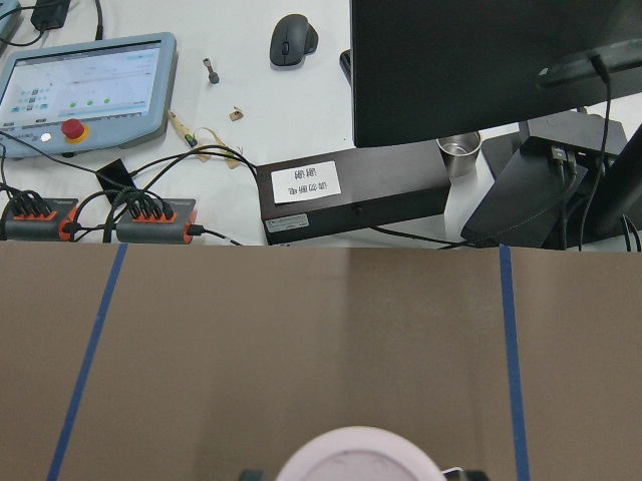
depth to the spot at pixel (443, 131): 0.481 m
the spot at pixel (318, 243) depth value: 0.592 m
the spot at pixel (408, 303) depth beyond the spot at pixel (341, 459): 0.248 m
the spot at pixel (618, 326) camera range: 0.414 m
